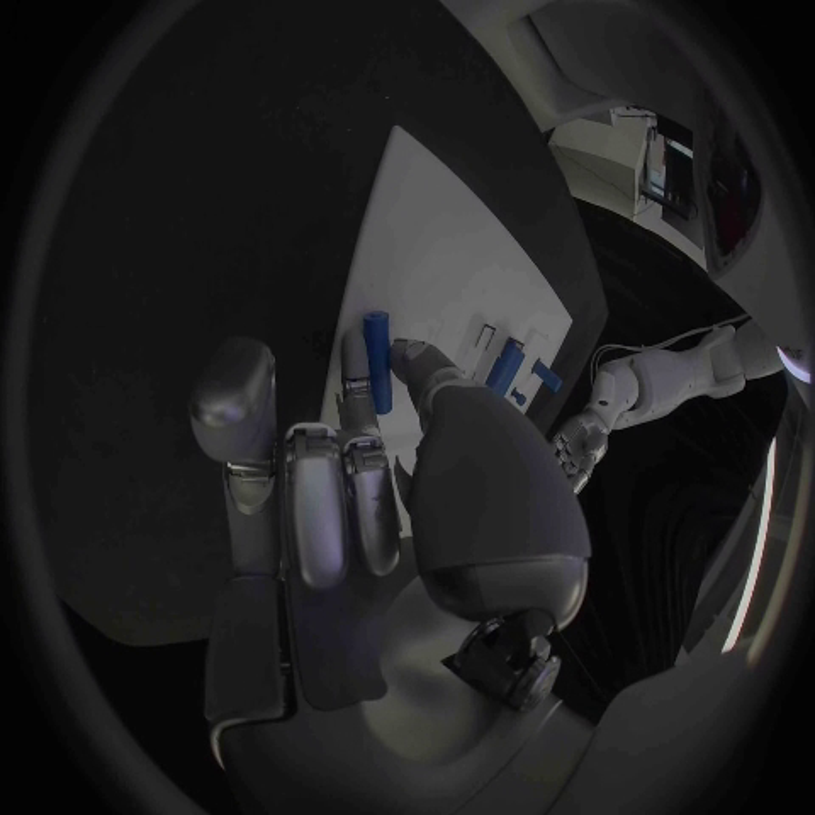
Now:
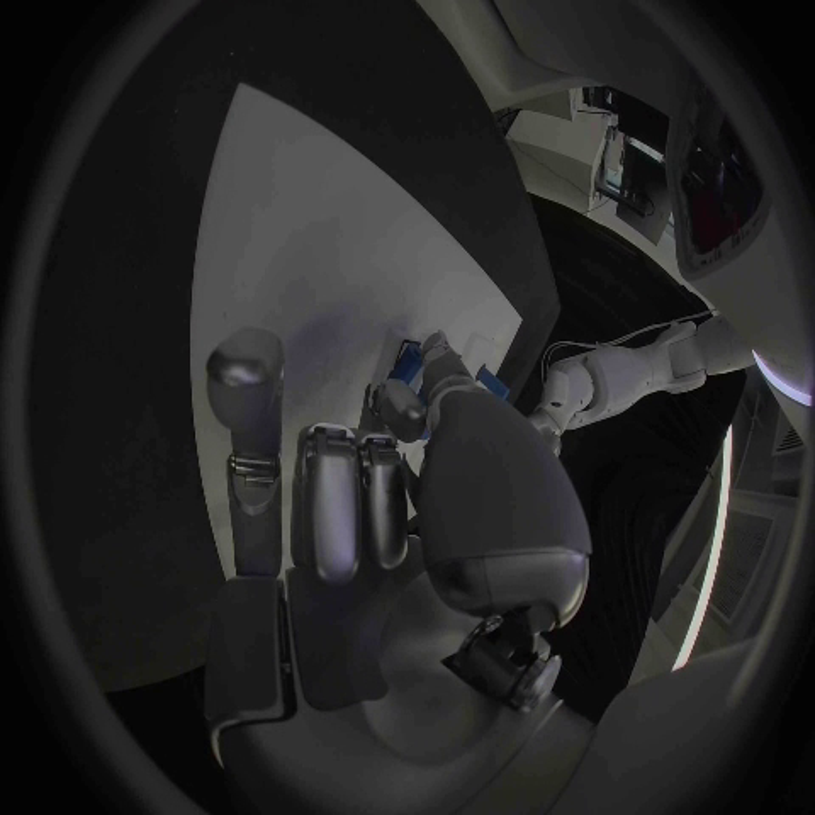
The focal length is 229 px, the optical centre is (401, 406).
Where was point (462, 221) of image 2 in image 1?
[525, 231]
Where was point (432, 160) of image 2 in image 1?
[504, 184]
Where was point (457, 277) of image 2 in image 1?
[520, 277]
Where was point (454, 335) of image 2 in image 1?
[515, 328]
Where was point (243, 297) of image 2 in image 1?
[379, 273]
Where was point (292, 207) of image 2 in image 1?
[417, 214]
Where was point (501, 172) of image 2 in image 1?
[554, 189]
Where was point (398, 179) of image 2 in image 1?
[482, 199]
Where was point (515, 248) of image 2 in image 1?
[566, 254]
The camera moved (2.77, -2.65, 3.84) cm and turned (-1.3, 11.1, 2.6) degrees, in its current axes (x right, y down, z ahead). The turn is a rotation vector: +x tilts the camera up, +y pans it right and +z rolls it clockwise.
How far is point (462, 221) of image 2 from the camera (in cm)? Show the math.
Same point in image 1: (525, 231)
Lens distortion: too large to triangulate
Depth by eye ~ 14.5 cm
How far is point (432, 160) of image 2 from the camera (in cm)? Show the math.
Same point in image 1: (504, 184)
Lens distortion: too large to triangulate
Depth by eye ~ 10.4 cm
